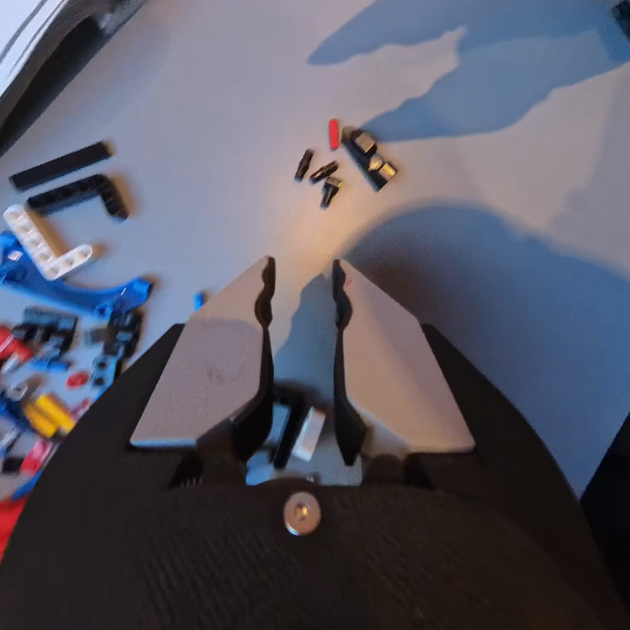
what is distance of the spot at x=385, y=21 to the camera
169 mm
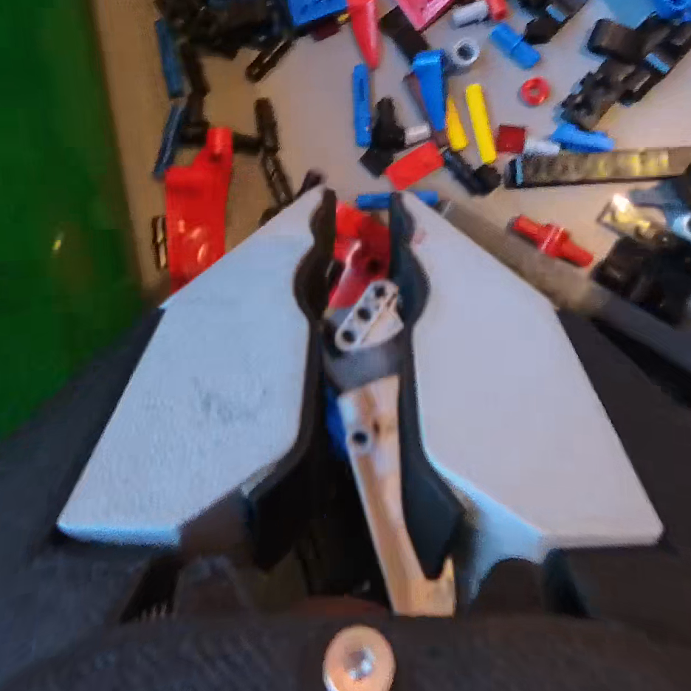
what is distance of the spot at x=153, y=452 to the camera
76 mm
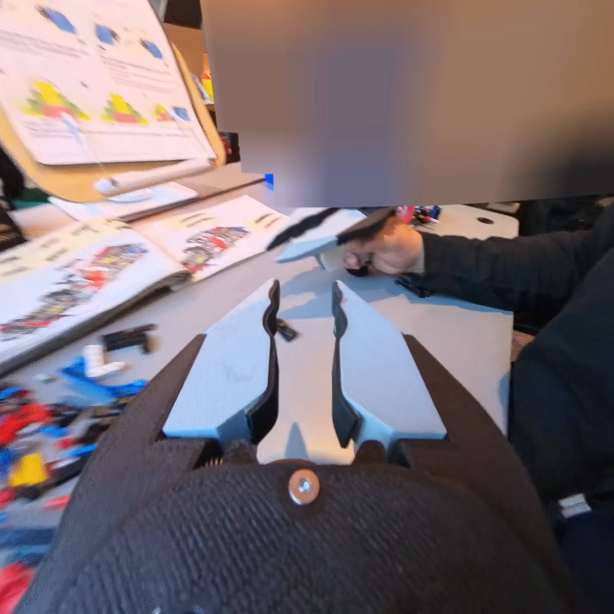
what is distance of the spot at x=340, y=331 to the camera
104 mm
